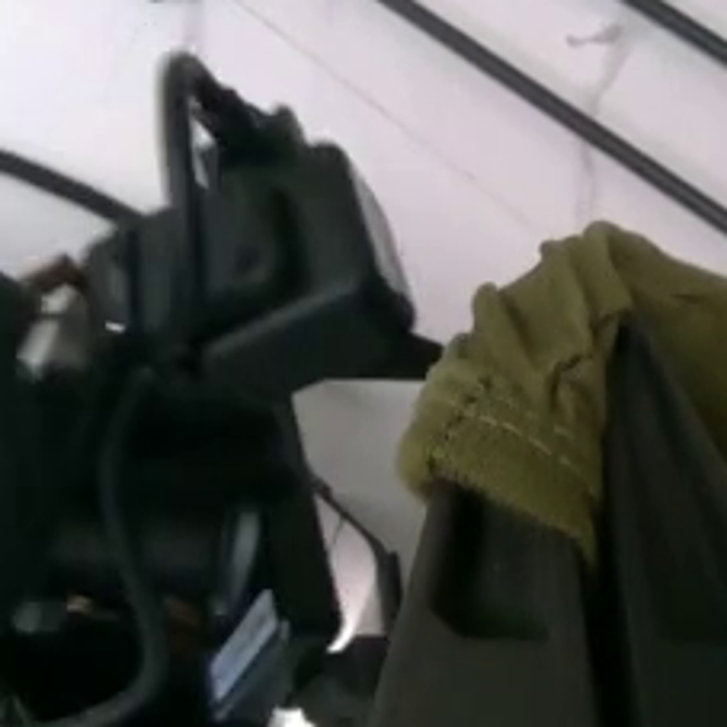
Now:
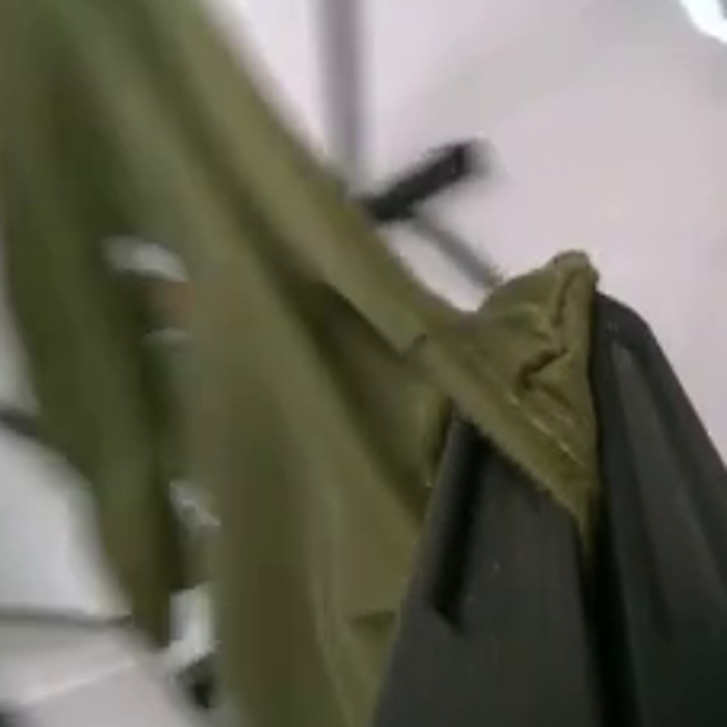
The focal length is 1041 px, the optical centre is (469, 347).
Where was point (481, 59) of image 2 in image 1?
out of view
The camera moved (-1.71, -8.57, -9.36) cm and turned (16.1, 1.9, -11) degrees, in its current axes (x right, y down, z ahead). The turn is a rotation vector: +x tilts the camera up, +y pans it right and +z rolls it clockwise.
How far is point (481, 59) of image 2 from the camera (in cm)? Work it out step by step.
Match in image 1: out of view, so can't triangulate
Depth ≈ 147.1 cm
